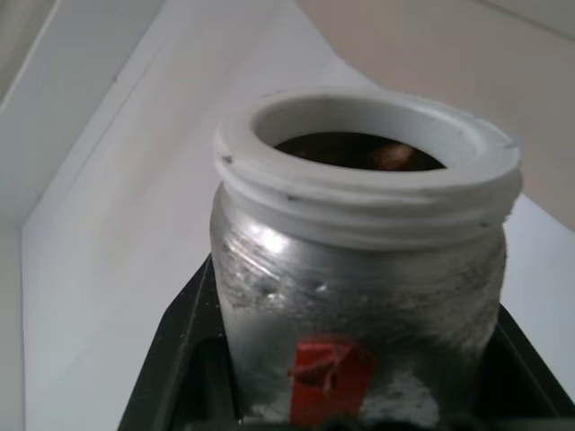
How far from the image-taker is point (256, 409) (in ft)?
0.201

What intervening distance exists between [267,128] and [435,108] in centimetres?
3.0

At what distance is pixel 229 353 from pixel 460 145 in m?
0.053

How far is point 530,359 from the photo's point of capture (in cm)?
6.2

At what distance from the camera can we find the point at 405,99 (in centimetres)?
6.3

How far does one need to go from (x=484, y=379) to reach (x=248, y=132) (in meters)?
0.063

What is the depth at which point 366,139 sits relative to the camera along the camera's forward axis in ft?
0.219

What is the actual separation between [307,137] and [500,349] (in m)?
0.052

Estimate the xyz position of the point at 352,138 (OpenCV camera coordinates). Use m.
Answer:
(0.012, -0.015, 0.067)

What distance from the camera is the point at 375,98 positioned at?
6.3 centimetres

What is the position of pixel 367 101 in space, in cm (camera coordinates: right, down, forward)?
(1.4, -2.1, 6.3)

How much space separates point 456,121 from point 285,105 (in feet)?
0.097

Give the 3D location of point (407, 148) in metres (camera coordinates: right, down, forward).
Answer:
(0.022, -0.013, 0.065)

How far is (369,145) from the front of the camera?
6.7cm

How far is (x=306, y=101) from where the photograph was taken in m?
0.063

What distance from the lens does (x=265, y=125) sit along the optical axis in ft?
0.197

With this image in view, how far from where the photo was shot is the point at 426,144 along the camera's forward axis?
0.063 m

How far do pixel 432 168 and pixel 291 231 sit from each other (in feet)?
0.098
